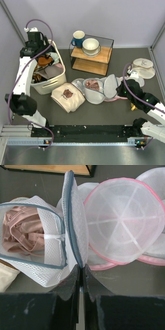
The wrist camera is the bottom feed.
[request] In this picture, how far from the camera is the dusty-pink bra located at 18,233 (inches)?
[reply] 10.7
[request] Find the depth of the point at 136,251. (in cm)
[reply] 24.4
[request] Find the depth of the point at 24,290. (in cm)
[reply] 38.4
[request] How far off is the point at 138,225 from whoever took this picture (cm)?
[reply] 24.2
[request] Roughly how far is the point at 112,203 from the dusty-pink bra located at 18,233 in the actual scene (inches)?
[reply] 7.7
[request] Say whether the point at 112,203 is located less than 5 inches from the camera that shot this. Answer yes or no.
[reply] No
